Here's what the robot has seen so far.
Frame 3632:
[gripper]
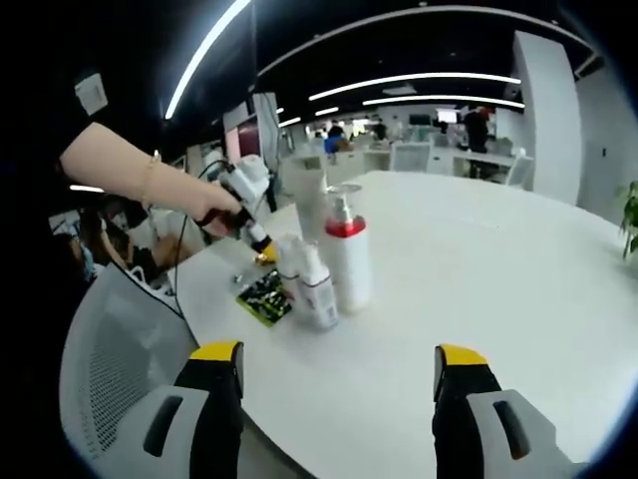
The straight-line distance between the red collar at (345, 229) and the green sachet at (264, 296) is 19.6 cm.
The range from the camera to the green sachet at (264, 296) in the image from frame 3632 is 33.0 cm.
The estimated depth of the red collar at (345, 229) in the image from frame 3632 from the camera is 21.8 cm.
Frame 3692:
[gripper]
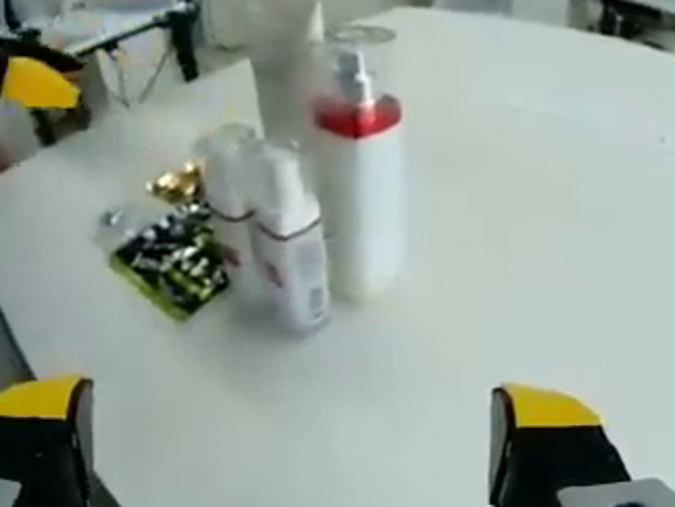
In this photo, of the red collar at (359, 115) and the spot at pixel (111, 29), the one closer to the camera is the red collar at (359, 115).
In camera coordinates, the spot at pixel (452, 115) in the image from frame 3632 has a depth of 372.1 cm.
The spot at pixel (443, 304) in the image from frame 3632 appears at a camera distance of 25.5 cm.
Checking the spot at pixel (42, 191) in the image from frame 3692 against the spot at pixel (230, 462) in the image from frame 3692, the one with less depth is the spot at pixel (230, 462) in the image from frame 3692.
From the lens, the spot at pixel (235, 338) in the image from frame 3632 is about 25.5 cm away.
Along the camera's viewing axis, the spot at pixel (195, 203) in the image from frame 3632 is 25.9 cm out.
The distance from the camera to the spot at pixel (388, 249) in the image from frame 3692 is 26.1 cm.
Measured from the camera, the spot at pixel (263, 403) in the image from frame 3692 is 23.0 cm away.
